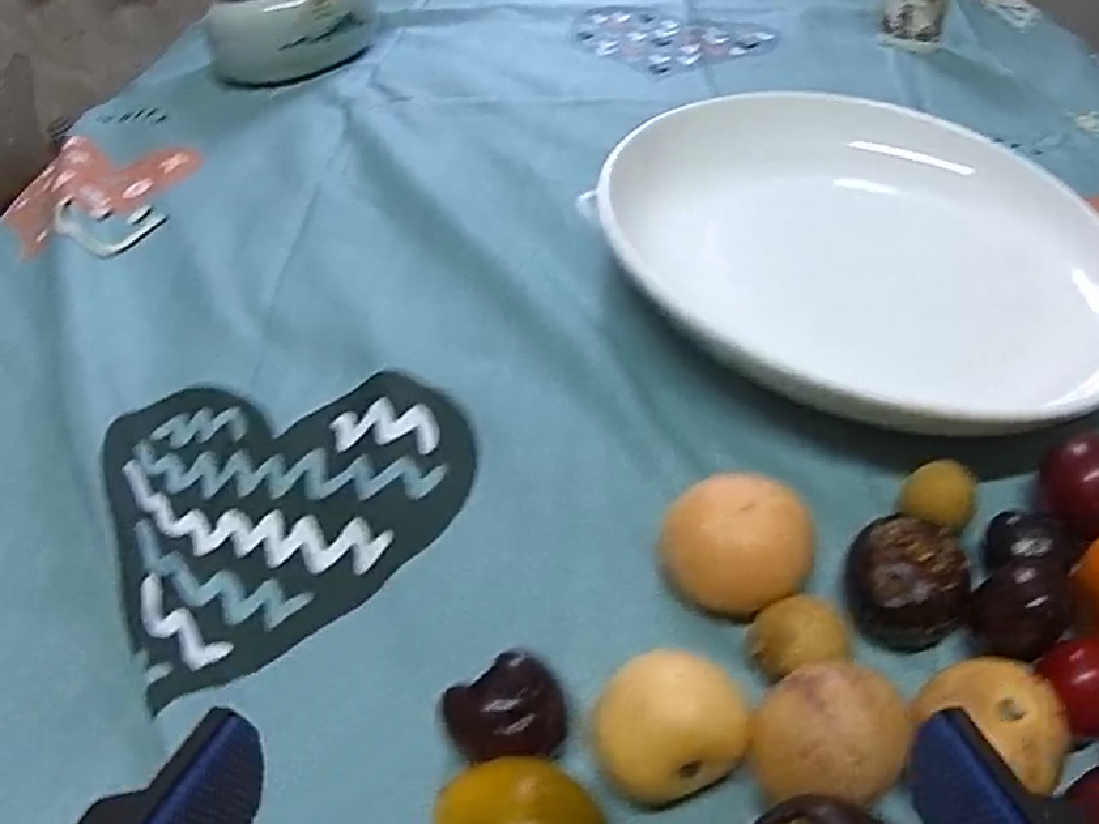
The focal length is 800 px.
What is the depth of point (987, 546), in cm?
23.1
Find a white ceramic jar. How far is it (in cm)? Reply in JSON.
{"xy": [289, 12], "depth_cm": 47.6}
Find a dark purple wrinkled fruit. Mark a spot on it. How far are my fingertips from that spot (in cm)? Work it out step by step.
Where the fingertips would meet: at (580, 693), depth ≈ 13.1 cm
Dark purple wrinkled fruit: at (506, 713), depth ≈ 19.3 cm
Forward = object depth - fingertip depth = 19.3 - 13.1 = 6.2 cm
Right of the fingertips ≈ -1.9 cm
Down from the fingertips ≈ 2.2 cm
Total distance = sqrt(forward^2 + right^2 + down^2) = sqrt(6.2^2 + (-1.9)^2 + 2.2^2) = 6.8 cm
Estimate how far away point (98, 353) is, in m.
0.301
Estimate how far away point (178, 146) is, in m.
0.446
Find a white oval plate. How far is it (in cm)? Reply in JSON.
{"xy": [884, 265], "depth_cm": 34.1}
